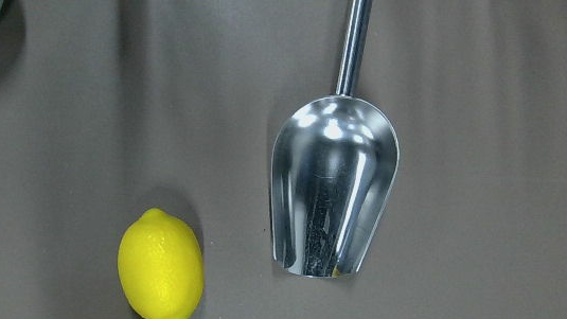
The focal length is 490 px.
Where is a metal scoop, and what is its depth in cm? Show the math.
Pixel: (335, 152)
Endpoints: (299, 109), (397, 141)
Size in the image = √((397 − 299)² + (141 − 109)²) = 103 px
Actual size ≈ 7.9 cm
Depth = focal length × actual size / size in the image = 490 × 7.9 / 103 = 37.6 cm
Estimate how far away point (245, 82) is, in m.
0.41
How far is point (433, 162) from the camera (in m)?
0.42
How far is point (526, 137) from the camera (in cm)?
41.7
